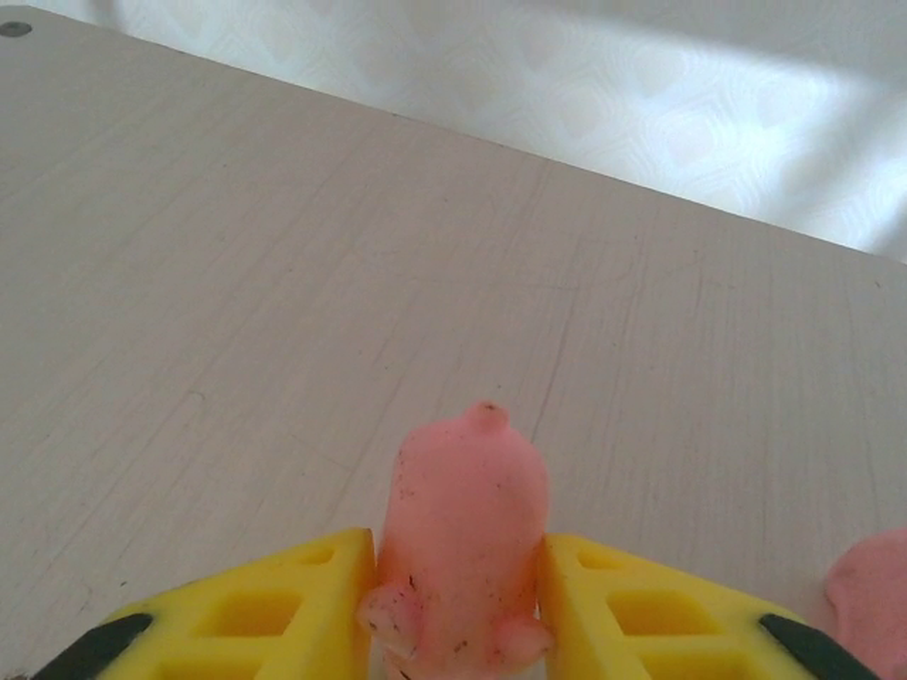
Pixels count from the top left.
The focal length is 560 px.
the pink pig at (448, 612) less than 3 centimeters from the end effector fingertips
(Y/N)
Y
